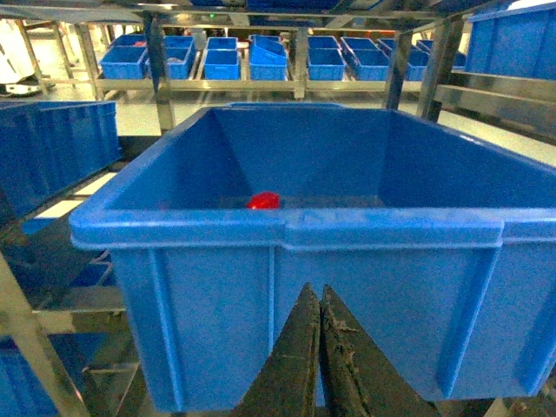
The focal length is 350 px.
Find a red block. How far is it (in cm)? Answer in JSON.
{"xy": [262, 200], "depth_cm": 60.4}
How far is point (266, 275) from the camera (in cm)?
20.5
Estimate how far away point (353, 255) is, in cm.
20.1
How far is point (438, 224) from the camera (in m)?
0.188
